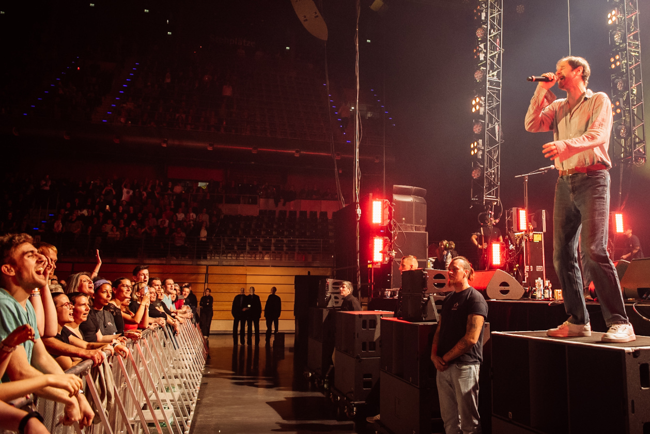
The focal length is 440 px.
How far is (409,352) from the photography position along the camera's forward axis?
4078 mm

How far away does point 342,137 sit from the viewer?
18469mm

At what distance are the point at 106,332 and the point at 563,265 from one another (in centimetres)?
393

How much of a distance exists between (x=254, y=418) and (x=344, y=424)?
3.46 ft

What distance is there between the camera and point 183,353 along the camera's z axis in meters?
6.85

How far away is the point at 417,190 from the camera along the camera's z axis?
1209 centimetres

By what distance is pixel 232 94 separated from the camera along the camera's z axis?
1944 cm

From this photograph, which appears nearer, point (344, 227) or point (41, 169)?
point (344, 227)

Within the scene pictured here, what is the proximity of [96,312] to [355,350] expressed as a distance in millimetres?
2960

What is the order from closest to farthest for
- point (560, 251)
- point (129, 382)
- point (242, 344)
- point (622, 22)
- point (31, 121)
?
point (560, 251)
point (129, 382)
point (622, 22)
point (242, 344)
point (31, 121)

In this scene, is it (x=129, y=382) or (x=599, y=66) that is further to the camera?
(x=599, y=66)

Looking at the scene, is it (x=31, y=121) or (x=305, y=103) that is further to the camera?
(x=305, y=103)

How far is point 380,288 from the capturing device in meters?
9.89

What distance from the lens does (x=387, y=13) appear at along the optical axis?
17250 mm

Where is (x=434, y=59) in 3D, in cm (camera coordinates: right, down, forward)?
(410, -587, 1652)

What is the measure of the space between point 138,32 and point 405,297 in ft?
66.0

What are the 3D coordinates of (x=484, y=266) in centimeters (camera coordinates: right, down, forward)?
(407, 126, 1126)

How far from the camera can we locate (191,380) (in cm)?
650

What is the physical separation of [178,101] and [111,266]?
7423mm

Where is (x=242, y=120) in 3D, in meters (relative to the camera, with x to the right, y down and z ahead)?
(-3.42, -3.98, 18.27)

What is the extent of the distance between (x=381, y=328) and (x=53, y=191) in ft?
48.6

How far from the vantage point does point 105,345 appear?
3.08 m

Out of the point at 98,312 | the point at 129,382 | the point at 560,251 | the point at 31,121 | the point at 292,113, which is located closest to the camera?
the point at 560,251
